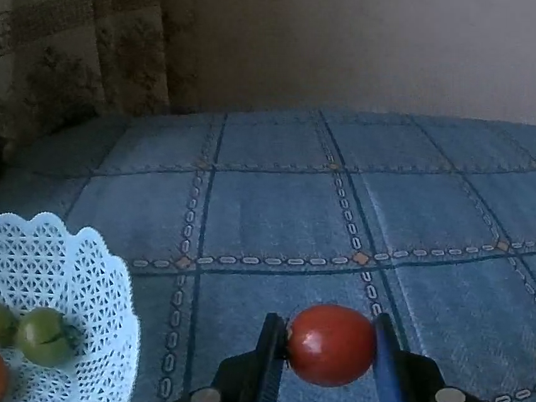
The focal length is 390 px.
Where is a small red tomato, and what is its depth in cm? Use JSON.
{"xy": [330, 343], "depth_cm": 10.4}
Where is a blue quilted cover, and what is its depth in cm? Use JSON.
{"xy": [439, 223], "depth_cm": 32.4}
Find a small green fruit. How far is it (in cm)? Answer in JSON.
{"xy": [43, 343], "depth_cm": 16.3}
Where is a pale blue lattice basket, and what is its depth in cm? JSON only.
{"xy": [26, 263], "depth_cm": 19.8}
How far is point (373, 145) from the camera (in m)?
0.435
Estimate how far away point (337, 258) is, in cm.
28.1
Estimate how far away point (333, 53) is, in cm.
106.6
